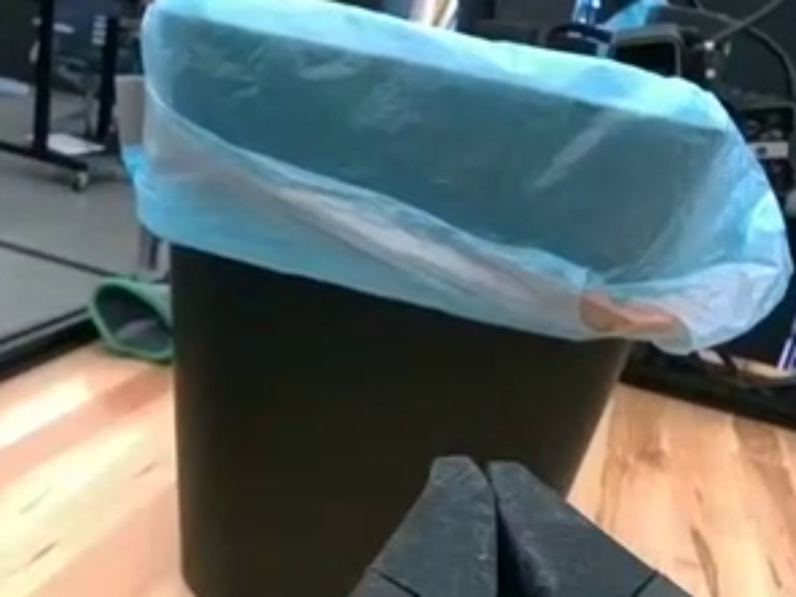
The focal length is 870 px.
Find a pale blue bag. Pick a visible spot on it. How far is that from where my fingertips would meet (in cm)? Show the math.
Where the fingertips would meet: pixel (496, 508), depth ~ 11.0 cm
Pale blue bag: pixel (501, 184), depth ~ 27.4 cm
Ahead = object depth - fingertip depth = 27.4 - 11.0 = 16.4 cm
Right of the fingertips ~ 1.7 cm
Down from the fingertips ~ -7.3 cm
Straight-line distance = sqrt(ahead**2 + right**2 + down**2) = sqrt(16.4**2 + 1.7**2 + (-7.3)**2) = 18.0 cm
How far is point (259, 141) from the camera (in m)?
0.279
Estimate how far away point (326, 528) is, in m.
0.340
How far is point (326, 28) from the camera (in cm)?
27.1
